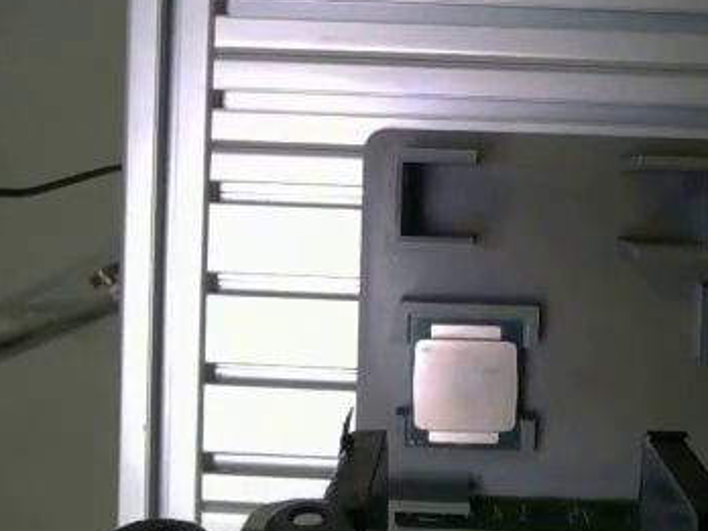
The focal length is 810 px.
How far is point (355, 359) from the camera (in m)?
0.348
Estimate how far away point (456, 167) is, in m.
0.338
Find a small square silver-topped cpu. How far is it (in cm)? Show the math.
Location: (462, 377)
Endpoints: (414, 386), (517, 386)
Span in pixels = 517 - 414 = 103 px
True span ≈ 4.2 cm
Distance from the camera = focal length * true span / span in pixels = 810 * 4.2 / 103 = 33.0 cm
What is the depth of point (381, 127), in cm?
34.4
